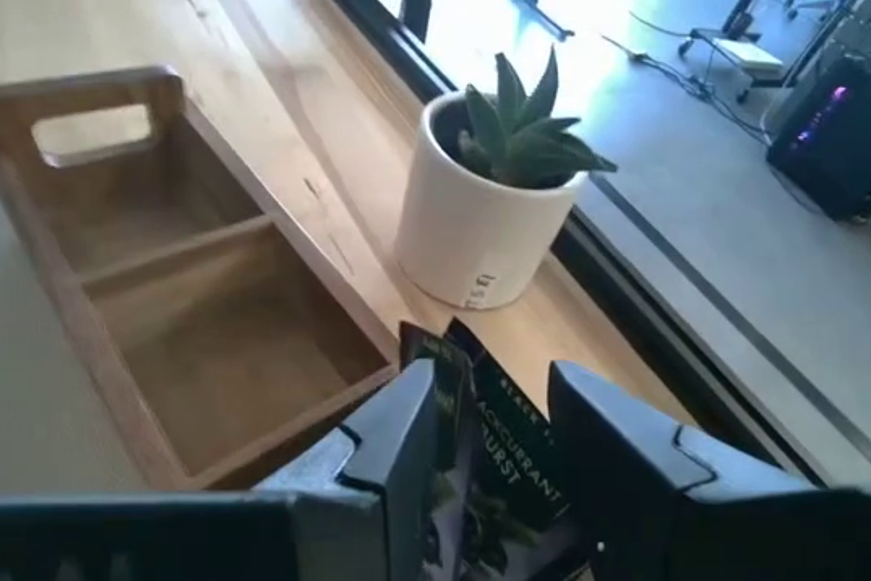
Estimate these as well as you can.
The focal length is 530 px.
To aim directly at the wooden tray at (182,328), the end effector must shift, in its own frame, down.
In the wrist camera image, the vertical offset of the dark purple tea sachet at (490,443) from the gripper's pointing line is 25 mm down.
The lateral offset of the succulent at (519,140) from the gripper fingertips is 18 mm right.
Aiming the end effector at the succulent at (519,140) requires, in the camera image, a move up.
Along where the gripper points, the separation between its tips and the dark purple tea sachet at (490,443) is 12 mm.
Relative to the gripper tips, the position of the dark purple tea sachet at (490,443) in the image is lower.
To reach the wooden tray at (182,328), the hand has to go left.
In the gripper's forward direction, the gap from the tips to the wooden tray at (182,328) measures 84 mm.
